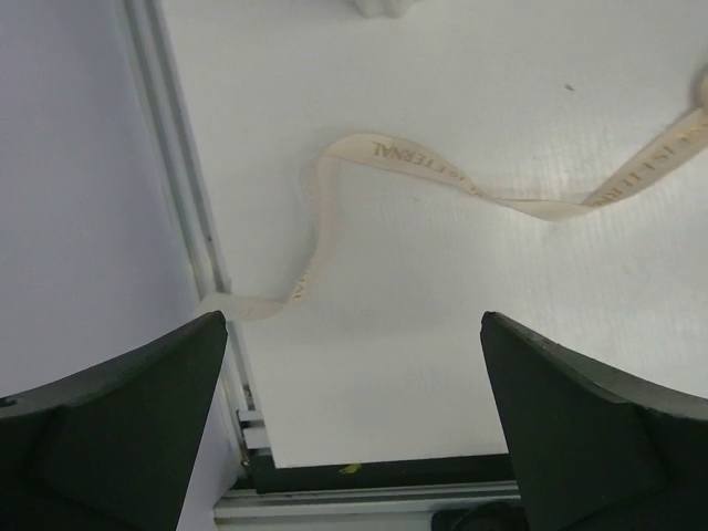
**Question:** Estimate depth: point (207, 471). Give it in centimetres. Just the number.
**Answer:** 43.3

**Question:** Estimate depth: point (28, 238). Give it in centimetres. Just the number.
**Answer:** 29.4

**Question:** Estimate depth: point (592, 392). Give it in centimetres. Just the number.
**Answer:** 7.9

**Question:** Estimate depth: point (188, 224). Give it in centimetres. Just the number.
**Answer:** 39.3

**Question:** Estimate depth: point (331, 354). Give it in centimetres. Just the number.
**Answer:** 37.2

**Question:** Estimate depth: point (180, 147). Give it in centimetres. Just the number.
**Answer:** 37.7

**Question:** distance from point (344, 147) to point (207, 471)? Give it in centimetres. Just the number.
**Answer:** 34.3

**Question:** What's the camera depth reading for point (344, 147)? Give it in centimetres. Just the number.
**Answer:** 33.7

